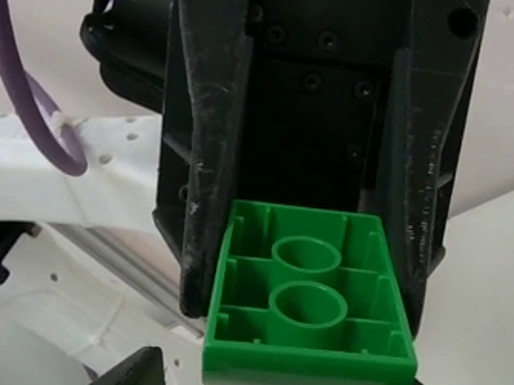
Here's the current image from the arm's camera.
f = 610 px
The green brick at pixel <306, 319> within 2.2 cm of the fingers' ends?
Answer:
nope
